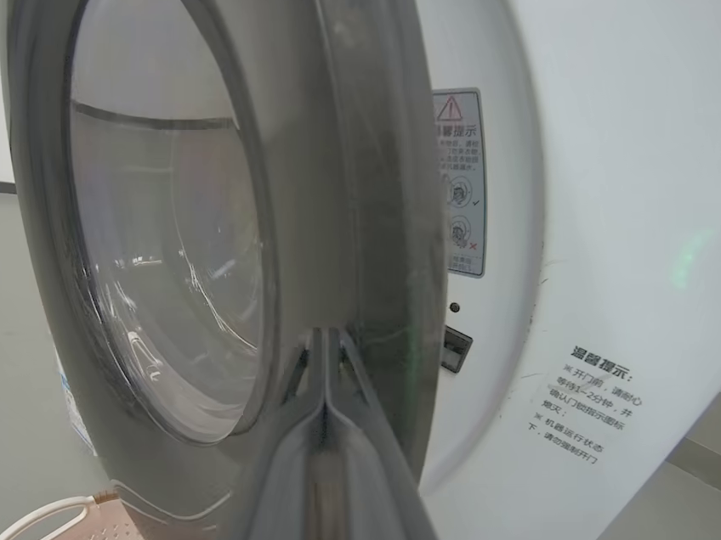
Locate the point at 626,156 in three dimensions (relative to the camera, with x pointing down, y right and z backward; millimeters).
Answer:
(-41, 96, -168)

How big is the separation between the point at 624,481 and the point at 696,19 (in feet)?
0.567

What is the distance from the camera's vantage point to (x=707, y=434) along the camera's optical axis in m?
0.895

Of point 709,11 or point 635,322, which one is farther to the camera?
point 635,322

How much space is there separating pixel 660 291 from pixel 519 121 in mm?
87

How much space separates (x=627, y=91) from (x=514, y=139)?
43 millimetres

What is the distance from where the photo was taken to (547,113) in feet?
0.608

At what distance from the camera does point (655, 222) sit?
163 millimetres

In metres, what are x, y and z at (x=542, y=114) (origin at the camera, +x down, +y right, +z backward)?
(-0.064, 0.073, -0.186)

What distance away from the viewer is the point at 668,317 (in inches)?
6.44

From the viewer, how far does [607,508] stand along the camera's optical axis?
18.9 centimetres

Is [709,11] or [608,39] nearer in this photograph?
[709,11]

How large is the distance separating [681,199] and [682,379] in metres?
0.065

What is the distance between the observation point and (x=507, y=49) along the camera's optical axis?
0.187 metres

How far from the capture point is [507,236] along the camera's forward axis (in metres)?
0.205

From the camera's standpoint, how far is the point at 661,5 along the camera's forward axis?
0.480 feet

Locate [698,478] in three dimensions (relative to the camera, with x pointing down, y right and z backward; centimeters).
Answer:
(42.2, 68.1, -87.1)

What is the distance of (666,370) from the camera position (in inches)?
6.53

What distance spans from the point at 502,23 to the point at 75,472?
71.3cm

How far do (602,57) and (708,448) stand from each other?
3.329 ft
